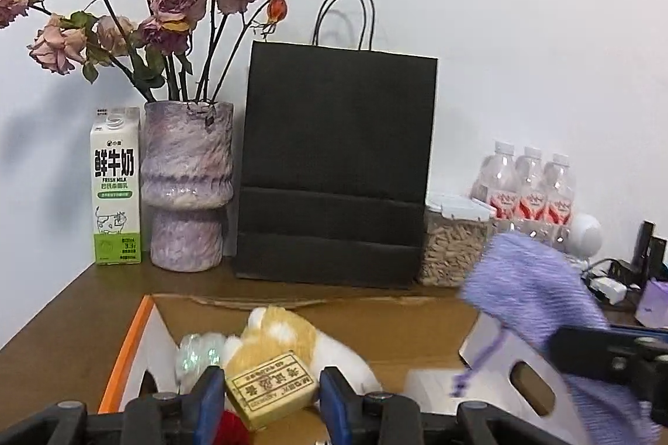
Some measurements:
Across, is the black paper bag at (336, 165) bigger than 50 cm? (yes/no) No
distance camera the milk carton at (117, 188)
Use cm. Around 60.5 cm
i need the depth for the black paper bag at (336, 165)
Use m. Around 0.571 m
